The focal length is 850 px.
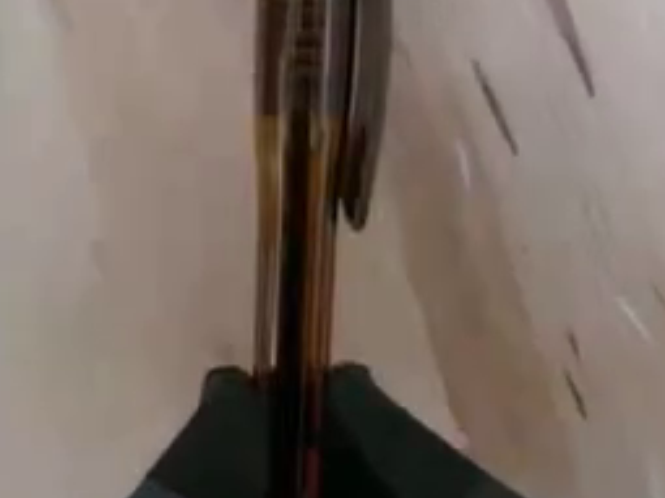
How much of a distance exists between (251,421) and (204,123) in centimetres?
6.0

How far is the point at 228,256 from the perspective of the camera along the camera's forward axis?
0.134m

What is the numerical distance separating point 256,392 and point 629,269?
64 mm

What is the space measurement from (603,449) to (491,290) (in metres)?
0.029

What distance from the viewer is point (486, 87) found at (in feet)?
0.428

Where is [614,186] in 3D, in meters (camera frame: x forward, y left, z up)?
(0.131, -0.040, 0.009)

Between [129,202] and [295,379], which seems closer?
[295,379]

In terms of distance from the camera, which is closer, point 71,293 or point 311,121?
point 311,121

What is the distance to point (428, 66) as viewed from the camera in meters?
0.130

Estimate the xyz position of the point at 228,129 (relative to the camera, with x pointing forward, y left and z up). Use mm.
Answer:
(132, 17, 19)

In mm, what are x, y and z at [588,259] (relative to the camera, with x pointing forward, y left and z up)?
(132, -37, -2)

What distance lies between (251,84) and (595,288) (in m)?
0.060

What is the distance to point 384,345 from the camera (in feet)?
0.440

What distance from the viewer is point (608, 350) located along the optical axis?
13.3cm

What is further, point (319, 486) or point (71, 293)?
point (71, 293)

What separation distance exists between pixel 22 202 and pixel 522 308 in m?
0.081

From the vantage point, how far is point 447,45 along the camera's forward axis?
0.130 m

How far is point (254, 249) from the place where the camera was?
13.3cm

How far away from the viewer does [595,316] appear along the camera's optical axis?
0.435ft

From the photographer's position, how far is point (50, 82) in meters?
0.133
